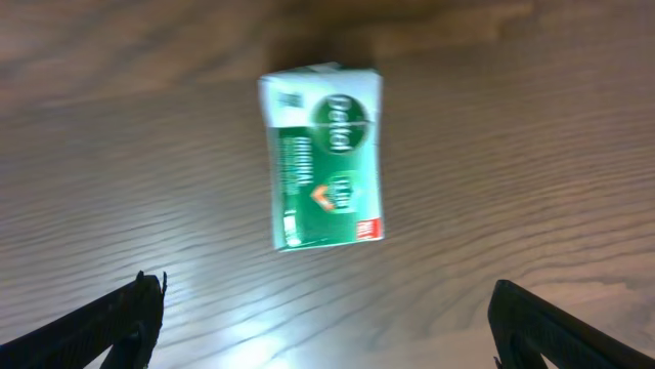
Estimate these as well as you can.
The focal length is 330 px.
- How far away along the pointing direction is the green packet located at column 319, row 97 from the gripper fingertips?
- I'd say 8.4 cm.
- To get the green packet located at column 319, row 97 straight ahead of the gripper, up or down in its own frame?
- Move up.
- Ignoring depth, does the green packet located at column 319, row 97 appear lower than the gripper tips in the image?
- Nope.
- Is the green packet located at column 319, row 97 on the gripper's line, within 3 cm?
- nope
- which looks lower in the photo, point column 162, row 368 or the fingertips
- Point column 162, row 368 is lower in the photo.
